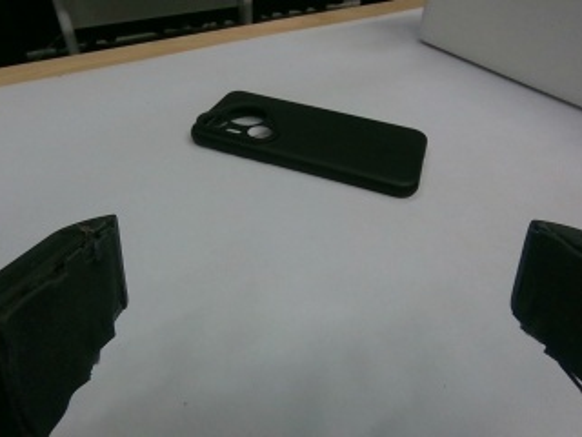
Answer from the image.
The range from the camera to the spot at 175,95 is 33.7 cm.
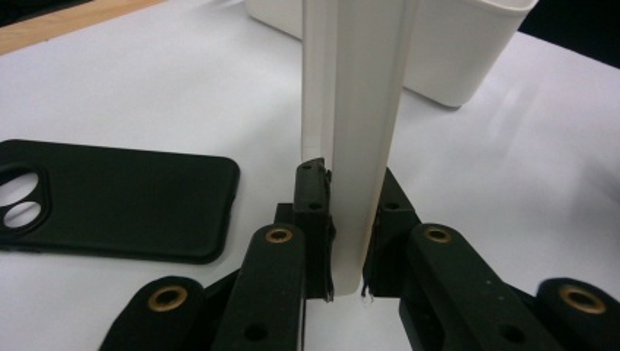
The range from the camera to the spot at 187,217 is 18.9 cm.
